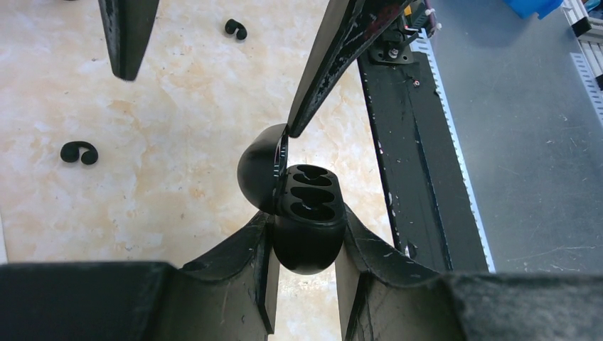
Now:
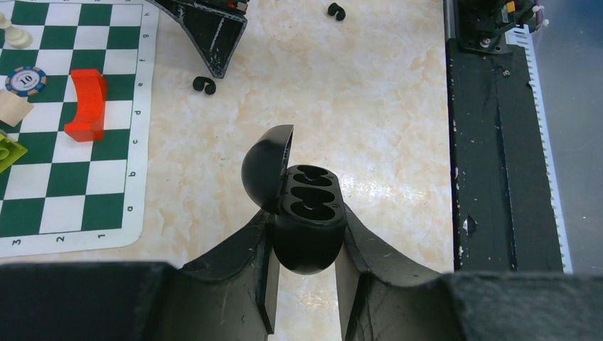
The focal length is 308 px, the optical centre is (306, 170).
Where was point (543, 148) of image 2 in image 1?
[457, 156]
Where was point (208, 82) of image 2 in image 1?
[86, 148]
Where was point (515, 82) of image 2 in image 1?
[424, 91]
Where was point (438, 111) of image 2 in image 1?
[362, 135]
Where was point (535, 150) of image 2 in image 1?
[451, 158]
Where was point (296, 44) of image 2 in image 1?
[194, 76]
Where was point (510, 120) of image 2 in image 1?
[426, 132]
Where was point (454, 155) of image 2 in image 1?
[385, 181]
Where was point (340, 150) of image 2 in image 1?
hidden
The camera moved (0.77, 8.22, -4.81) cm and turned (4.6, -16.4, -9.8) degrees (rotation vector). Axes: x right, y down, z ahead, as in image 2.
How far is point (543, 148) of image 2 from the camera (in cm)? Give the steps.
In image 1: (457, 156)
Lens distortion: small
With the camera's turn undone = (457, 156) rotated by (-4.6, 16.4, 9.8) degrees = (587, 221)
Parallax in y = 221 - 148 = 73 px
Pixels from centre = 221 - 170 = 51 px
Depth = (focal length * move down - pixels from centre * move ahead) / parallax = (308 * 8.22 - 51 * (-4.81)) / 73 = (2531.76 - (-245.31)) / 73 = 2777.07 / 73 = 38.0 cm
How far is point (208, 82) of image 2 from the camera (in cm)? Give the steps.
In image 1: (86, 148)
Lens distortion: small
With the camera's turn undone = (86, 148) rotated by (-4.6, 16.4, 9.8) degrees = (203, 149)
Parallax in y = 149 - 82 = 67 px
Pixels from centre = 149 - 170 = -21 px
Depth = (focal length * move down - pixels from centre * move ahead) / parallax = (308 * 8.22 - (-21) * (-4.81)) / 67 = (2531.76 - 101.01) / 67 = 2430.75 / 67 = 36.3 cm
